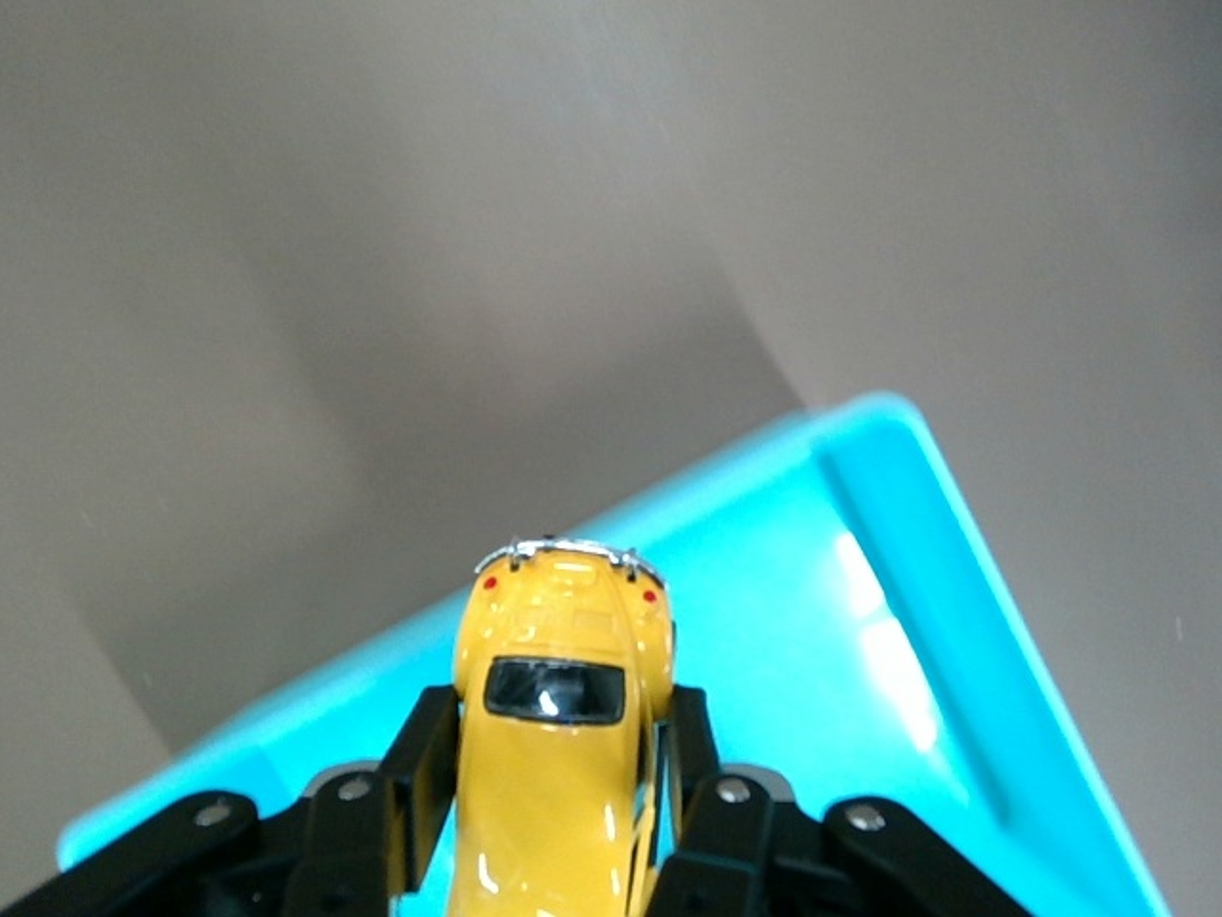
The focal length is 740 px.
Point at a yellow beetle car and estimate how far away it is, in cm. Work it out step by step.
Pixel: (566, 635)
Endpoints: (460, 726), (657, 732)
Size in the image = √((657 − 460)² + (732 − 726)²) = 197 px
True size ≈ 3.8 cm
Depth = focal length × true size ÷ size in the image = 740 × 3.8 ÷ 197 = 14.3 cm
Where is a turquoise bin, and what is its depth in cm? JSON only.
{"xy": [854, 640], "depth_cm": 33.9}
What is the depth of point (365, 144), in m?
0.313
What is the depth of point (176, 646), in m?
0.336
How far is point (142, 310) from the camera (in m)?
0.320
